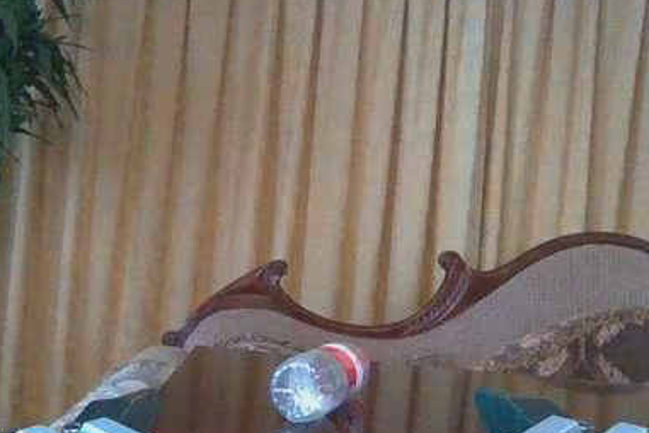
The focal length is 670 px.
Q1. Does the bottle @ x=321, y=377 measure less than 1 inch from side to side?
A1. Nope

